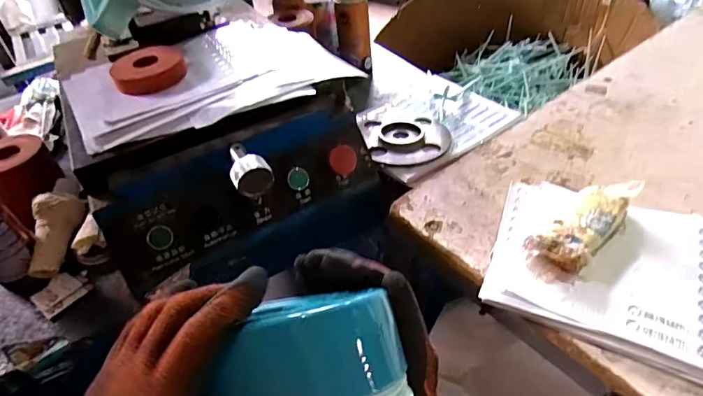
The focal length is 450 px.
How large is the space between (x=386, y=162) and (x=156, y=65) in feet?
1.16

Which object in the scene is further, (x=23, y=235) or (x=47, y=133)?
(x=47, y=133)

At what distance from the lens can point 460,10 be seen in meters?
1.24

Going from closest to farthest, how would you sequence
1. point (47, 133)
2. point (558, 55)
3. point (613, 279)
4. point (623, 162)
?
point (613, 279), point (623, 162), point (47, 133), point (558, 55)

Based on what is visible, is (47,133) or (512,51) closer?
(47,133)

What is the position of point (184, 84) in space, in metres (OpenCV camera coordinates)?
(-0.233, -0.158, 0.624)

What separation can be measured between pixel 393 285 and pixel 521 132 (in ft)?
1.61

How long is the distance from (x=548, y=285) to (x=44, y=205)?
0.66 metres

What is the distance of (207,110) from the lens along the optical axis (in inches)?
22.46

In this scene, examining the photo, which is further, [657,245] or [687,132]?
[687,132]

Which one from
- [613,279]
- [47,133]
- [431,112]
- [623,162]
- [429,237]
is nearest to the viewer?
[613,279]

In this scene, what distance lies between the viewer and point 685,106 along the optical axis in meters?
0.74

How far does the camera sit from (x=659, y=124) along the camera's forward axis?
708 millimetres

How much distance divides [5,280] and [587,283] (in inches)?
28.56

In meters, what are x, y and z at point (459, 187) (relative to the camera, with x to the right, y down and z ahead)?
(0.150, -0.014, 0.622)

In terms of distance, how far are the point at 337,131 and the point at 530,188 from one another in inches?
10.54

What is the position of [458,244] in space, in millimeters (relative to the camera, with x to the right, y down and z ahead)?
(130, 57, 546)

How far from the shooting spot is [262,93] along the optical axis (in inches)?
23.23

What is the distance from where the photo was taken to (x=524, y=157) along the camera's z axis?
2.173ft

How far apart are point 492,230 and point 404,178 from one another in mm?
151

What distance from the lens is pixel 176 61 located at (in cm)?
63.6

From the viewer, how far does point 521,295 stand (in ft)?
1.53

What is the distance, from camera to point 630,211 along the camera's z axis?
22.00 inches
